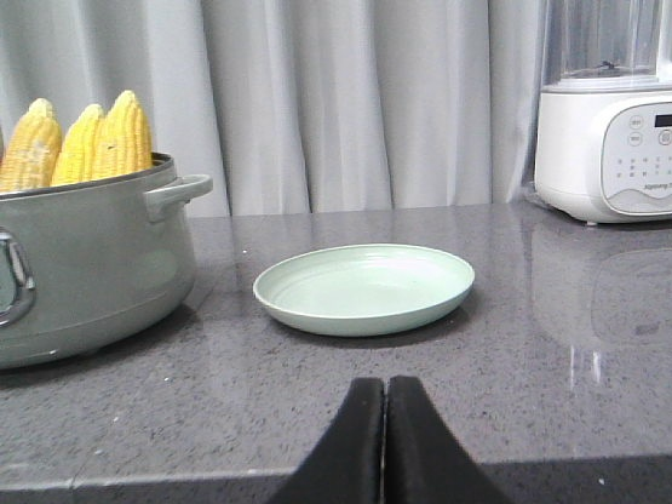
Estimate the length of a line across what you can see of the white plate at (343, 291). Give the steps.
Actual size ≈ 18.6 cm
Opposite edges: (257, 297), (472, 283)
Apparent size = sqrt((472 - 257)^2 + (297 - 283)^2) = 215 px
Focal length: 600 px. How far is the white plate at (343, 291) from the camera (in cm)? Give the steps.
Distance = focal length * actual size / apparent size = 600 * 18.6 / 215 = 51.9 cm
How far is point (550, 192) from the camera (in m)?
0.814
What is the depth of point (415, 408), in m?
0.103
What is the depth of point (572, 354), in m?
0.439
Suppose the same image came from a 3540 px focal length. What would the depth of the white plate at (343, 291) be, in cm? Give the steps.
Distance = focal length * actual size / apparent size = 3540 * 18.6 / 215 = 306.3 cm
